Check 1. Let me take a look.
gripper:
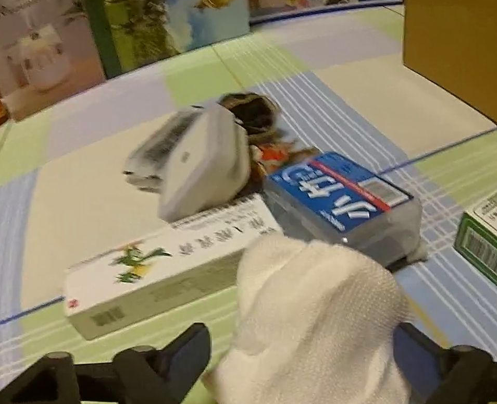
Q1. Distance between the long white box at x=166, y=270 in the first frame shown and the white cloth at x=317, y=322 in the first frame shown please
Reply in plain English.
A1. It comes to 0.098 metres.

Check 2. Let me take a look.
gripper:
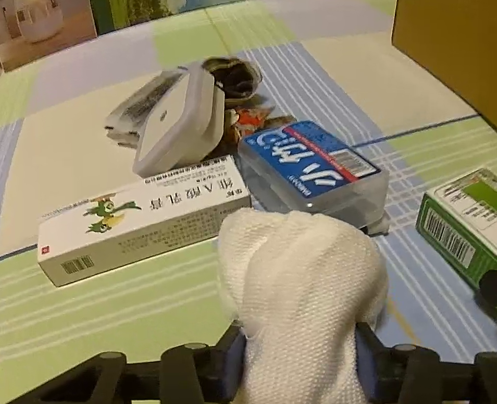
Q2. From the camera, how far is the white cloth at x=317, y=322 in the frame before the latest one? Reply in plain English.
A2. Estimated at 0.125 metres.

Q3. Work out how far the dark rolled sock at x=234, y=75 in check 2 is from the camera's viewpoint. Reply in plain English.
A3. Around 0.266 metres.

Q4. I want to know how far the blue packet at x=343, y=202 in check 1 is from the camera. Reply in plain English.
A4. About 0.191 metres.

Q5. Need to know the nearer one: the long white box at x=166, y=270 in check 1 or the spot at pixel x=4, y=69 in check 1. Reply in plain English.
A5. Looks like the long white box at x=166, y=270 in check 1.

